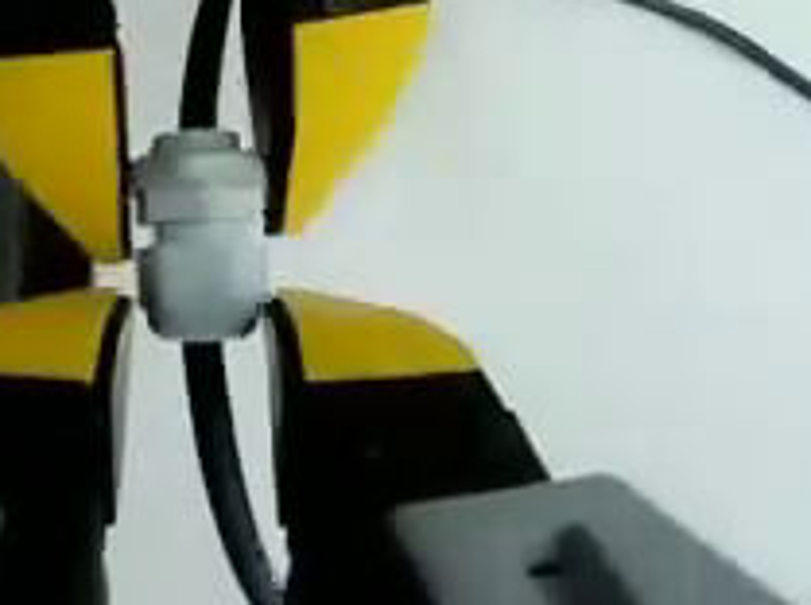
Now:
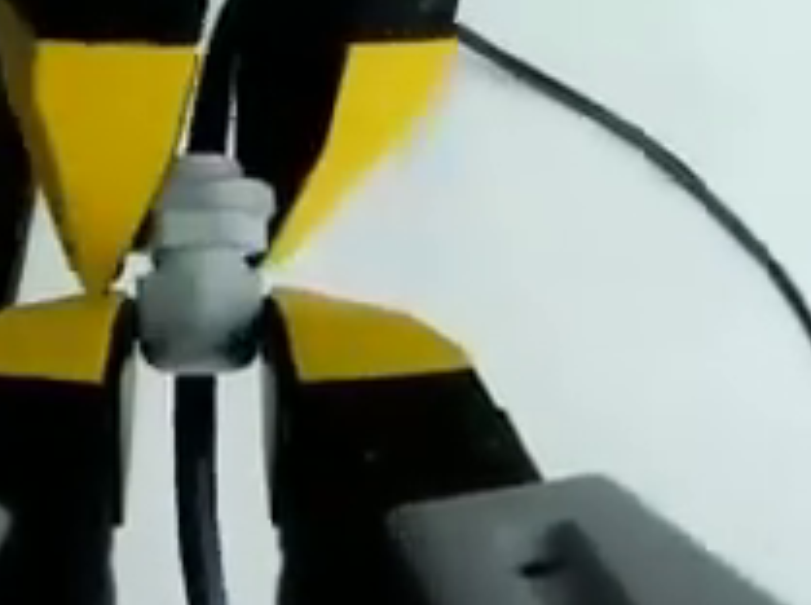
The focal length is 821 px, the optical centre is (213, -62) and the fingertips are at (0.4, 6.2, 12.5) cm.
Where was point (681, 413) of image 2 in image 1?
[794, 299]
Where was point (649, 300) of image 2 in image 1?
[743, 188]
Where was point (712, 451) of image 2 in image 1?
out of view
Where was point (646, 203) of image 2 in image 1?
[723, 90]
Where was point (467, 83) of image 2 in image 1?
[518, 1]
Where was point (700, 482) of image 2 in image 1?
out of view
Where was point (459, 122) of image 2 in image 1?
[512, 43]
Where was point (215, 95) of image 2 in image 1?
[204, 71]
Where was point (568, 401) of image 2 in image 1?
[673, 305]
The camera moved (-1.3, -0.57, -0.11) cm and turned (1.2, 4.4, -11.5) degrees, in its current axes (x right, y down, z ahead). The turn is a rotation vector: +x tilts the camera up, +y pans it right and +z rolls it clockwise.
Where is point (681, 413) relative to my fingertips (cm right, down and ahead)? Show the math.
Same point in image 1: (794, 299)
Lens distortion: too large to triangulate
Estimated depth ≈ 23.6 cm
Right of the camera ≈ 17.8 cm
Down from the camera ≈ 18.1 cm
From the fingertips = (right, down, depth) - fingertips = (17.8, 18.1, 23.6) - (0.4, 6.2, 12.5) = (17.4, 11.9, 11.1) cm
Between the fingers? no
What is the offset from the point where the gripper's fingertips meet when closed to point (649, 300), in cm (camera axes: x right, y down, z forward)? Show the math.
Same point in image 1: (743, 188)
Lens distortion: too large to triangulate
Estimated depth ≈ 26.0 cm
Right of the camera ≈ 16.7 cm
Down from the camera ≈ 13.9 cm
From the fingertips = (right, down, depth) - fingertips = (16.7, 13.9, 26.0) - (0.4, 6.2, 12.5) = (16.3, 7.7, 13.5) cm
Between the fingers? no
